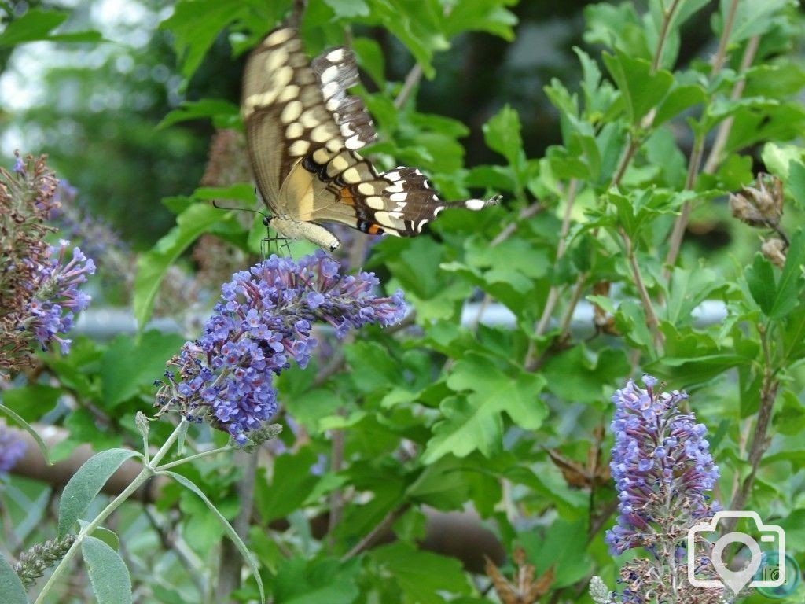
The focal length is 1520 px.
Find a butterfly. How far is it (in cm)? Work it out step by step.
Position in the image: (325, 147)
Edge pixels: (250, 56), (393, 234)
Span in the image = √((393 - 250)² + (234 - 56)²) = 228 px
Real span ≈ 8.2 cm
Distance from the camera = focal length · real span / span in the image = 1520 · 8.2 / 228 = 54.7 cm
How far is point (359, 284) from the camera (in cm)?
45.1
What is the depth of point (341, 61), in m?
0.565
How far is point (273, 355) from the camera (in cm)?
42.5
